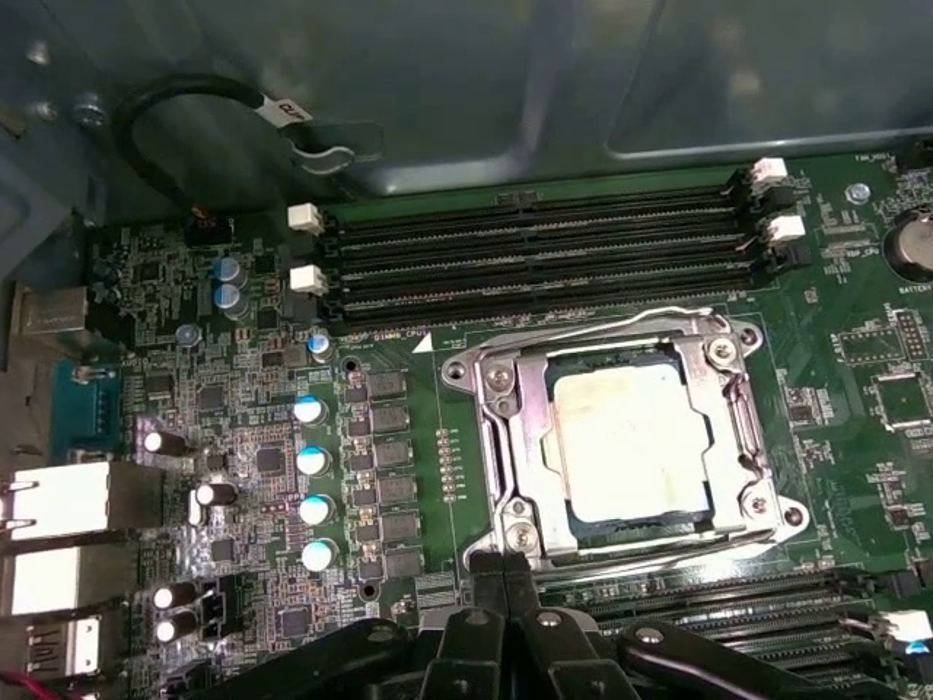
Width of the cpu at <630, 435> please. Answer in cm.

Close to 4 cm.

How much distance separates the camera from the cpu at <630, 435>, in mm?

Approximately 168 mm.

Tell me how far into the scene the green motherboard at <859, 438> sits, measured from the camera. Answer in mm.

Estimated at 177 mm.

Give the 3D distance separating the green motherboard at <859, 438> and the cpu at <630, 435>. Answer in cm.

My estimate is 7 cm.

